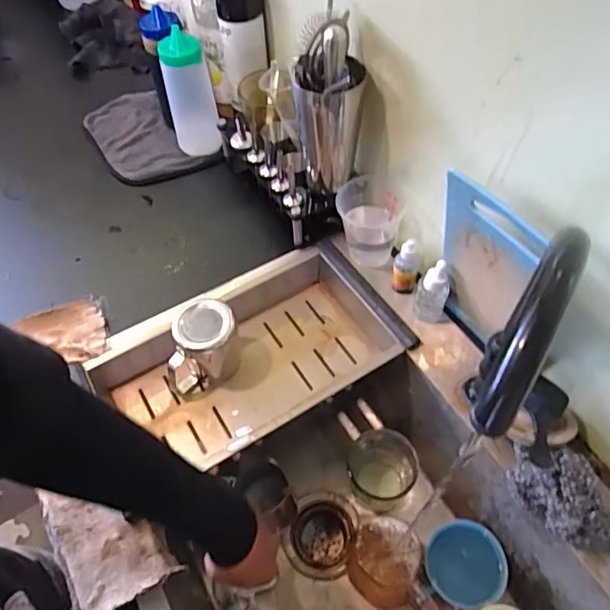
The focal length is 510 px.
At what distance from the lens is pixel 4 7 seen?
1073 millimetres

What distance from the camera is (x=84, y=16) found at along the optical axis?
1068mm

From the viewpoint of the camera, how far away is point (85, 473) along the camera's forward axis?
0.395 m

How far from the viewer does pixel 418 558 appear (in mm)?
583

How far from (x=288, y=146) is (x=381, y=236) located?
19.6cm

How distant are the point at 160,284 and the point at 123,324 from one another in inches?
2.86

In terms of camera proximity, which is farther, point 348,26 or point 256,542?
point 348,26

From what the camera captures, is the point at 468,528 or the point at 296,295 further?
the point at 296,295

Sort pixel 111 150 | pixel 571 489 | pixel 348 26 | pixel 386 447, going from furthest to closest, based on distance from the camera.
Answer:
1. pixel 111 150
2. pixel 386 447
3. pixel 348 26
4. pixel 571 489

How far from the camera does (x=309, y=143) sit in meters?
0.669

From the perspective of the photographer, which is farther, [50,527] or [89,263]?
[89,263]

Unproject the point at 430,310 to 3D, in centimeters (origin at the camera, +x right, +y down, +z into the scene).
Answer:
(15.7, 0.7, 63.8)

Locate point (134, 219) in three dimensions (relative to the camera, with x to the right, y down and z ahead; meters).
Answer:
(-0.255, -0.129, 0.768)

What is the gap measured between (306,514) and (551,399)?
385 mm

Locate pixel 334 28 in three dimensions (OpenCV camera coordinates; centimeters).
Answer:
(3.0, -27.8, 51.5)

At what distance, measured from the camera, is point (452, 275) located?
60.3 cm

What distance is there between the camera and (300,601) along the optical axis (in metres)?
0.645

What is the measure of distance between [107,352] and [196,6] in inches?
20.61

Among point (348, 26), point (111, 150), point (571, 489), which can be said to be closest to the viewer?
point (571, 489)

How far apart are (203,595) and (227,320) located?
13.75 inches

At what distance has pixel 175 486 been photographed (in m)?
0.436

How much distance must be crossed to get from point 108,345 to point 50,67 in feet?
2.219

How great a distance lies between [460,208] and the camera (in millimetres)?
482
